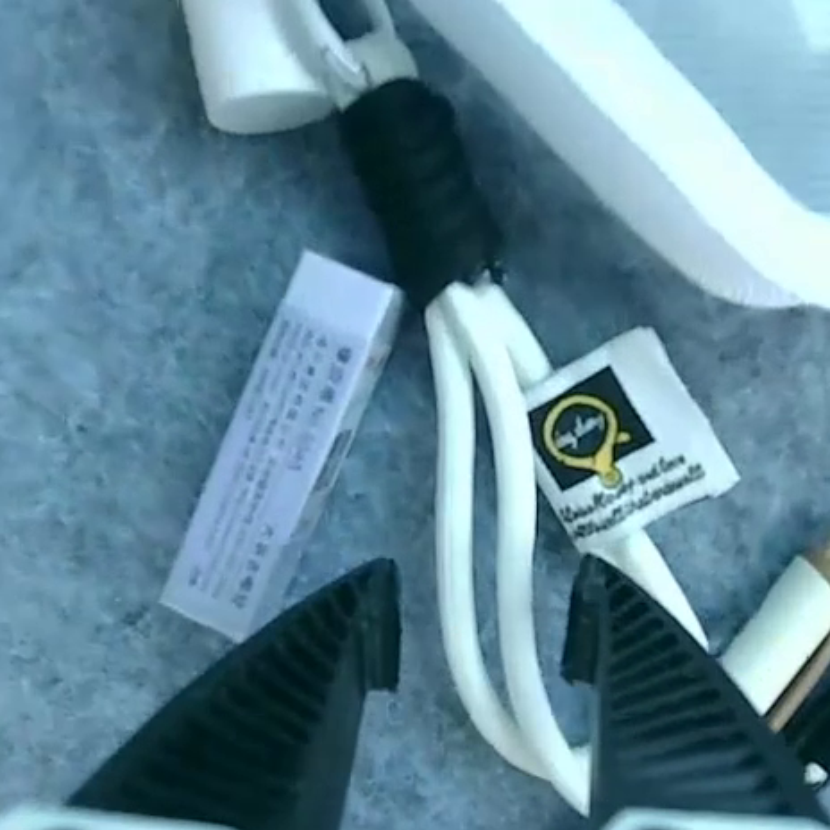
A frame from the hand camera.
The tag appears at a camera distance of 127 mm.
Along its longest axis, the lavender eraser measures 60 mm.
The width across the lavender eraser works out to 19 mm.
